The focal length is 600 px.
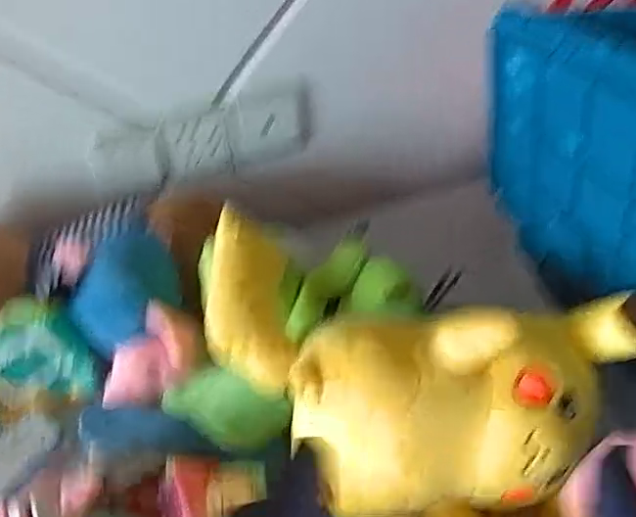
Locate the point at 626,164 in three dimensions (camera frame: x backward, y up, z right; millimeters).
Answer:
(-372, 69, 209)

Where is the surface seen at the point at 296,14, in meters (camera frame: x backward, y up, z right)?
(-0.664, 0.283, -0.034)

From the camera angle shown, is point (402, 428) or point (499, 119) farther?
point (499, 119)

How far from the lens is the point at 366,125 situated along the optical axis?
773 millimetres

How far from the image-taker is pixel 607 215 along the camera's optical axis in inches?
16.10

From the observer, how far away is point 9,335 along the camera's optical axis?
0.516 m

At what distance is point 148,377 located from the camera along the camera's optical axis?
518 mm

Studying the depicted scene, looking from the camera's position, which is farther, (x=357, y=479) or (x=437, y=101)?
(x=437, y=101)

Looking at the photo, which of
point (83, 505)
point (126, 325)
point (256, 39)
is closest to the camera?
point (83, 505)

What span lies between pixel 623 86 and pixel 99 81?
1.754 feet

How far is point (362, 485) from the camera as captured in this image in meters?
0.357

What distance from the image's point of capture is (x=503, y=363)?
358mm

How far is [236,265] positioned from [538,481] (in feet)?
0.842

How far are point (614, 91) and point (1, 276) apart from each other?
1.921 ft

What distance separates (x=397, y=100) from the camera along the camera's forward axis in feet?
2.510

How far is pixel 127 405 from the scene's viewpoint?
1.651 ft

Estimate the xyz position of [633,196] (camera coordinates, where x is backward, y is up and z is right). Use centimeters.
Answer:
(-37.5, 4.6, 21.6)

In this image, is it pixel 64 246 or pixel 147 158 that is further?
pixel 147 158

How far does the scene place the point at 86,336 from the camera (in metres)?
0.535

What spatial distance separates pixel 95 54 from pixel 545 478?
0.602 m

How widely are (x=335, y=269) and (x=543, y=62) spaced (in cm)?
23.5

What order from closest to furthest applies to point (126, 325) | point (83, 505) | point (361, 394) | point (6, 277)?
point (361, 394)
point (83, 505)
point (126, 325)
point (6, 277)

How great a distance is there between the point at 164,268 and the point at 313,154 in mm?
297
